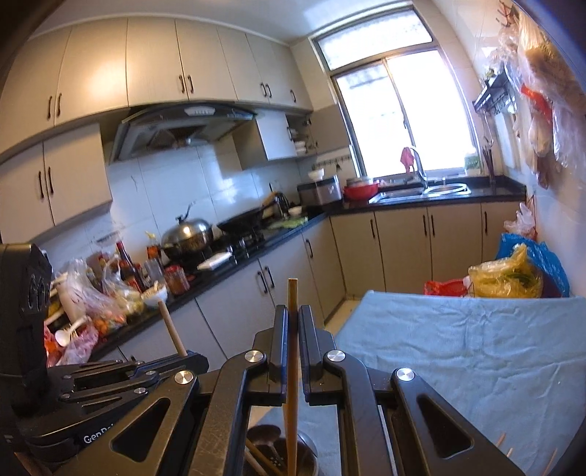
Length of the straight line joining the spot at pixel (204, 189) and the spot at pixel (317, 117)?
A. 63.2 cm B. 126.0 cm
B

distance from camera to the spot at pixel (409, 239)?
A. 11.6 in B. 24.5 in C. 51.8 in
C

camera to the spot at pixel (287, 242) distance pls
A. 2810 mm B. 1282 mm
B

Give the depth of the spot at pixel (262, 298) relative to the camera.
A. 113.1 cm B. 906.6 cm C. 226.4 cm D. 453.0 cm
A

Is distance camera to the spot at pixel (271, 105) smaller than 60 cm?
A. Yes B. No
B

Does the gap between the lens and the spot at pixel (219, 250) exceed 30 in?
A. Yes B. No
A

